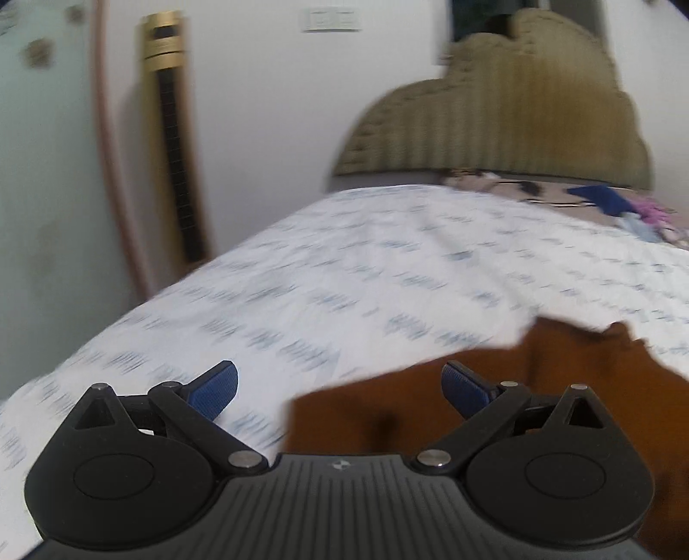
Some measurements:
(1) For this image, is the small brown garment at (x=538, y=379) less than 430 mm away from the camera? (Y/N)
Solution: Y.
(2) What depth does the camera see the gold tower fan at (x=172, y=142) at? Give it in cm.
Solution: I'd say 65 cm.
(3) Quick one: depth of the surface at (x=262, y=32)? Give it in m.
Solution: It's 0.73 m away.
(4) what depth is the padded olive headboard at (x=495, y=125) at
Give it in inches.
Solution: It's 38 in away.
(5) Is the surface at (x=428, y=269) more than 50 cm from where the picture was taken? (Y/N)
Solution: N.
